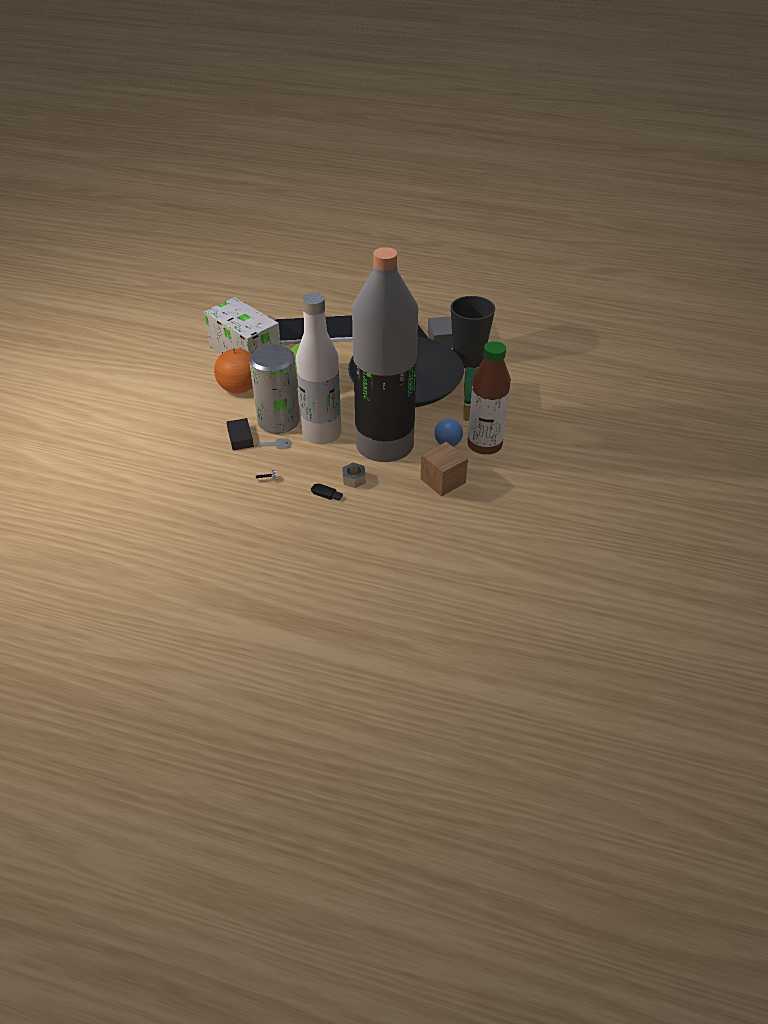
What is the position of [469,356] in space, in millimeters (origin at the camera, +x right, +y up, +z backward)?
(141, 256, -1416)

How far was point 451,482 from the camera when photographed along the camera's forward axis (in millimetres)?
1211

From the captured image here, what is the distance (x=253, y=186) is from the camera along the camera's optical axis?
1.937m

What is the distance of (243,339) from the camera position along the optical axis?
138.4 cm

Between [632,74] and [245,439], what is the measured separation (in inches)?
74.58

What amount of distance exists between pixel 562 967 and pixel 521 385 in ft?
2.897

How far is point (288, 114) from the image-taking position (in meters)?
2.248

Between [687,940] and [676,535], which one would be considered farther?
[676,535]

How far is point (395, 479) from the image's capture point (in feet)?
4.072

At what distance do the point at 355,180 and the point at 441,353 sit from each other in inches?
29.58

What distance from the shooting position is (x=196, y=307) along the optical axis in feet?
5.159

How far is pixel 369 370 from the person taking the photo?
1.160 metres

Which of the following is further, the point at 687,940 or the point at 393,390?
the point at 393,390

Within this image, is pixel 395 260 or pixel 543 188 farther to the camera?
pixel 543 188

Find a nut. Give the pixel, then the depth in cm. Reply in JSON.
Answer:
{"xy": [354, 471], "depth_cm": 124.3}

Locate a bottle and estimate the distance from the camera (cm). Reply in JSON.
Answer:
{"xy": [489, 401], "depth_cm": 121.1}

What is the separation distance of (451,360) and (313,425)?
27.7cm

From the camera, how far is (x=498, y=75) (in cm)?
246.3

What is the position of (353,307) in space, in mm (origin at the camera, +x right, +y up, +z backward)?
(-40, 269, -1130)
